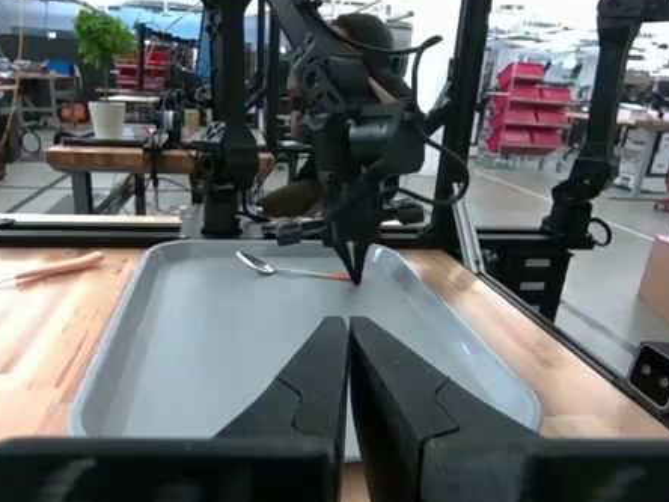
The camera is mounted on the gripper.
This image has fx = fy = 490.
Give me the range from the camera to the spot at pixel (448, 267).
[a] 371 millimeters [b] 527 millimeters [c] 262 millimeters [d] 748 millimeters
d

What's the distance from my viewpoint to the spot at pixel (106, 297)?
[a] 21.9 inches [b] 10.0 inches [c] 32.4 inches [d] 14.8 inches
a

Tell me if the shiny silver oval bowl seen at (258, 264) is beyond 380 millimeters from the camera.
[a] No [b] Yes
b

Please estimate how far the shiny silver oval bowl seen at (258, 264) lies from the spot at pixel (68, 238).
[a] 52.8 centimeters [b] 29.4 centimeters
b

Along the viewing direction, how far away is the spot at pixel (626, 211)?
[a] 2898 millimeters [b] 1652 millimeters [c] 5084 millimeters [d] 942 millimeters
c

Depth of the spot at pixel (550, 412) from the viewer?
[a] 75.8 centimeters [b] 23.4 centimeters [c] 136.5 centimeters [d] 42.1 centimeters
d

